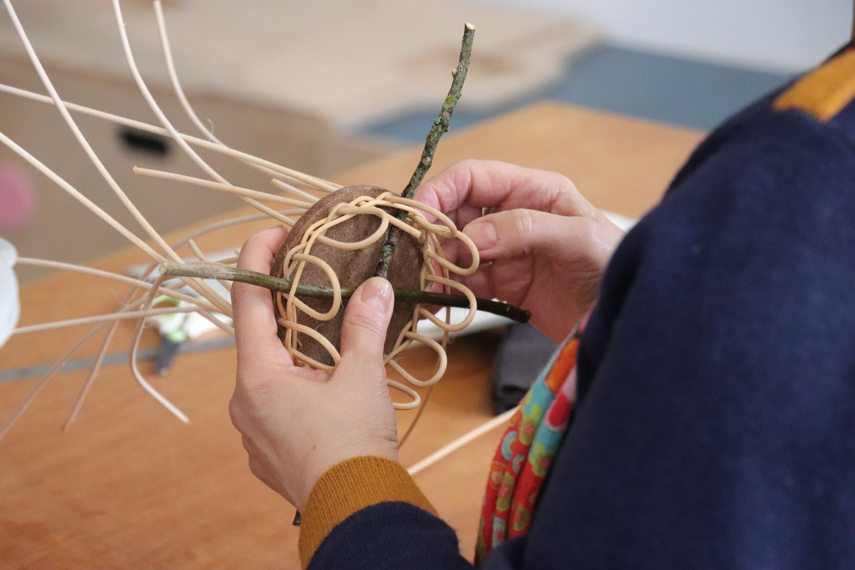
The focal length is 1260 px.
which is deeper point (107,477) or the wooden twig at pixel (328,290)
point (107,477)
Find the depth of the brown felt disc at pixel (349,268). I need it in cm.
73.6 cm
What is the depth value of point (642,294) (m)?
0.549 m
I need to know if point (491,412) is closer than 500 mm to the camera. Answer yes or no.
no
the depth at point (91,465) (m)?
0.881 m
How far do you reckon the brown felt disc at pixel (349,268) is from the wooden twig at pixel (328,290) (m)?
0.028 m
